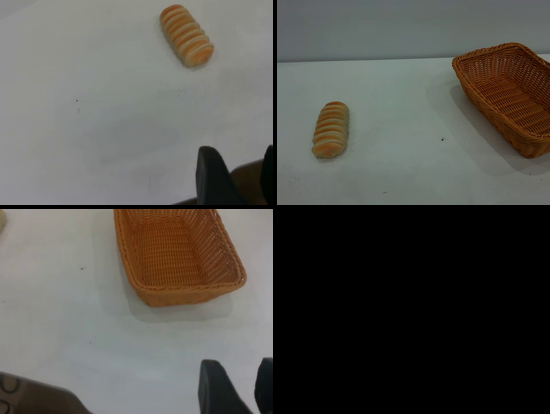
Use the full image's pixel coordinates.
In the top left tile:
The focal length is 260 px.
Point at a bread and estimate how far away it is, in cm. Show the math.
Position in the image: (187, 35)
Endpoints: (171, 46), (199, 25)
Span in the image = sqrt((199 - 171)^2 + (46 - 25)^2) = 35 px
Physical span: about 6.5 cm
Depth = focal length * physical span / span in the image = 260 * 6.5 / 35 = 48.3 cm
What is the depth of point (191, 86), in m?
0.48
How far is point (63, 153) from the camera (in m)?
0.46
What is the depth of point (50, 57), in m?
0.56
